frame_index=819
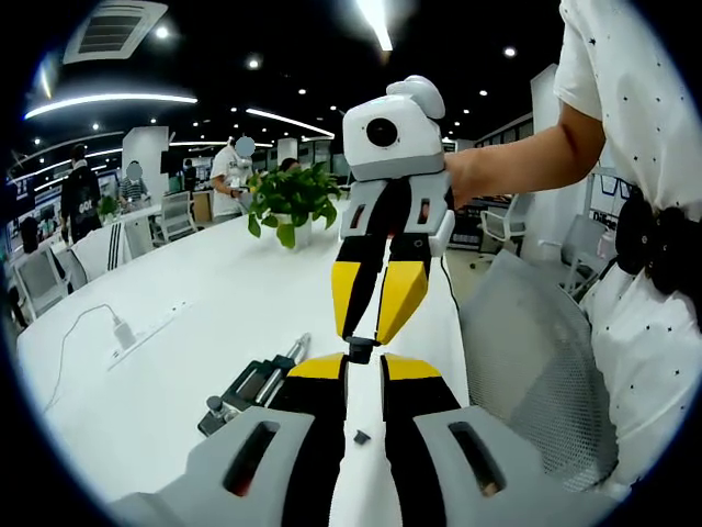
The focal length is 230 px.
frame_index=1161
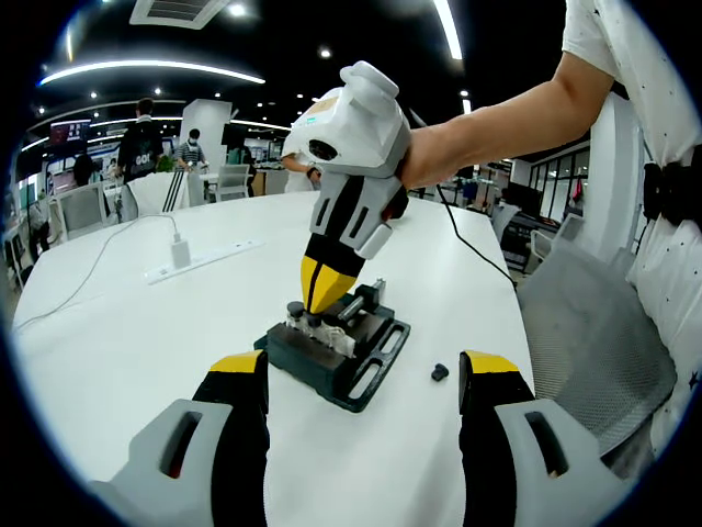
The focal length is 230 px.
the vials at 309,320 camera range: 21 cm
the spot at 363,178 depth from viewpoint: 19 cm
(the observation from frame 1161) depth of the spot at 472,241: 76 cm
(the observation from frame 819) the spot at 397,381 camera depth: 8 cm
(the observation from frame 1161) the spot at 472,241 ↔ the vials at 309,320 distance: 73 cm
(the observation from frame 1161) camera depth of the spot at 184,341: 21 cm
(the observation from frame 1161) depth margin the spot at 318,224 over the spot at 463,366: 11 cm
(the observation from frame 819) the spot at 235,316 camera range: 43 cm
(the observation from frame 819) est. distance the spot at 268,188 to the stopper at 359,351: 70 cm
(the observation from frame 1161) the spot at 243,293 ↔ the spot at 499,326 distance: 43 cm
